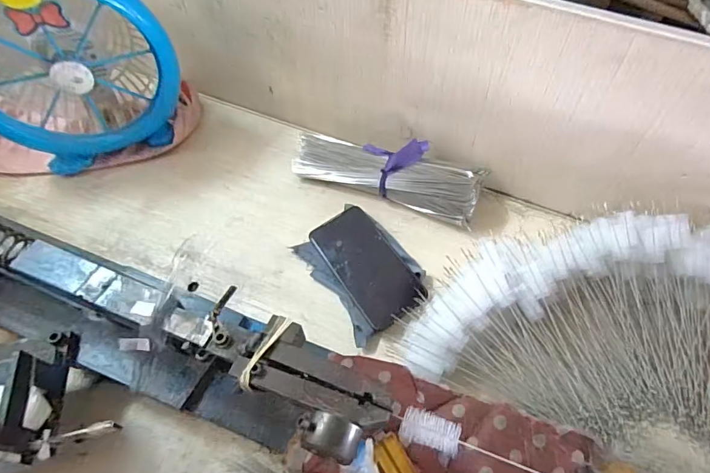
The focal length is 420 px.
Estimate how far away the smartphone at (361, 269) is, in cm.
52.3
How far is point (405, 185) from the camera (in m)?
0.554
